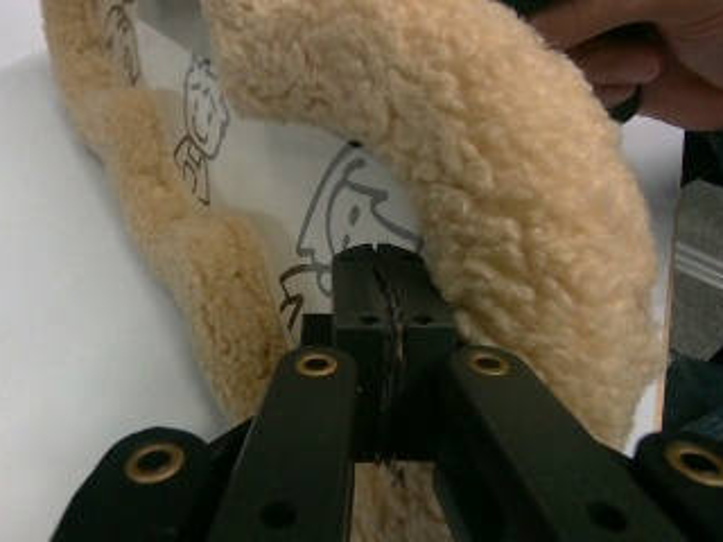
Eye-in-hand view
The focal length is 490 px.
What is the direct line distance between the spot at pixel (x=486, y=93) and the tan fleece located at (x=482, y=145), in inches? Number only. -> 0.3
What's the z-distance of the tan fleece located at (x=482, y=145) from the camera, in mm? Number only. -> 83
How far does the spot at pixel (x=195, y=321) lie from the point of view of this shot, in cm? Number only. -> 15.2
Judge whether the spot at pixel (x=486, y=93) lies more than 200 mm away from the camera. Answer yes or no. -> no
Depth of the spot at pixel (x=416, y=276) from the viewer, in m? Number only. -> 0.094
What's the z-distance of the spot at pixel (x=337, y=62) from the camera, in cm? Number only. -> 9.0
